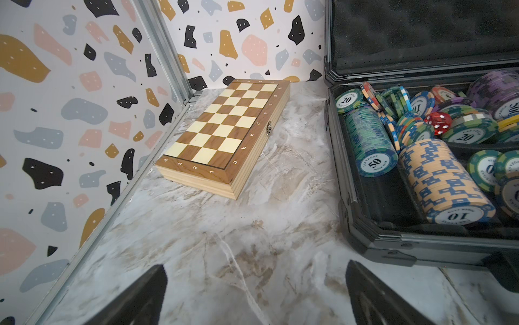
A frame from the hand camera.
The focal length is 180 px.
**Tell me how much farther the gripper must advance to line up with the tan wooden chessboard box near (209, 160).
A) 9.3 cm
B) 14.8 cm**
B)

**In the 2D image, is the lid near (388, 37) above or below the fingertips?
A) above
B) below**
A)

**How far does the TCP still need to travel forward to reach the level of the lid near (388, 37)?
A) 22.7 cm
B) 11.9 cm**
A)

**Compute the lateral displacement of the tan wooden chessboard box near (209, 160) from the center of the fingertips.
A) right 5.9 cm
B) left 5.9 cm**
B)

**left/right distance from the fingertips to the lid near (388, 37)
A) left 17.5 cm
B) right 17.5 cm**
B)

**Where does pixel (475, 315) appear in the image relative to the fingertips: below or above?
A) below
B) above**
A)

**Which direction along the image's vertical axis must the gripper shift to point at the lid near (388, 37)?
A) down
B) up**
B)

